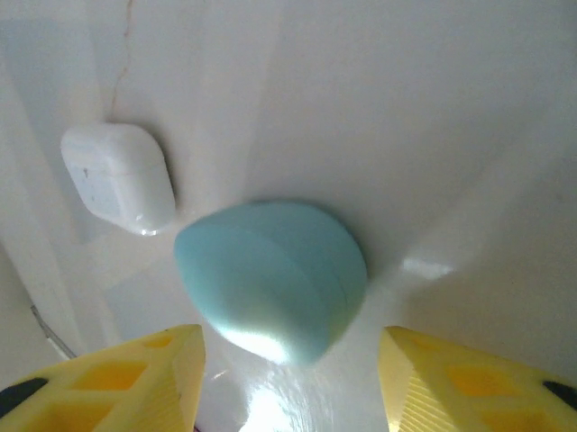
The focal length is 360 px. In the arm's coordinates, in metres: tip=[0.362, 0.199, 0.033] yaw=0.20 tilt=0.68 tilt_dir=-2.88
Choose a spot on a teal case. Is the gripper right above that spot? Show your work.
Teal case: at (270, 279)
Where the gripper would land: (291, 342)
Offset right in the image ≈ -0.001 m
Offset up in the image ≈ 0.025 m
Image right, in the arm's axes = (cos(yaw), sin(yaw)) = (cos(0.20), sin(0.20)) = (0.980, 0.199)
Image up, in the arm's axes = (-sin(yaw), cos(yaw)) = (-0.199, 0.980)
Move = offset right × image right + offset up × image up = -0.001 × (0.980, 0.199) + 0.025 × (-0.199, 0.980) = (-0.006, 0.024) m
Goal = tip + move = (0.362, 0.199) + (-0.006, 0.024) = (0.356, 0.223) m
Distance to move = √((-0.006)² + 0.024²) = 0.025 m
Lined up (within 0.02 m)? 0.025 ≥ 0.02, so no
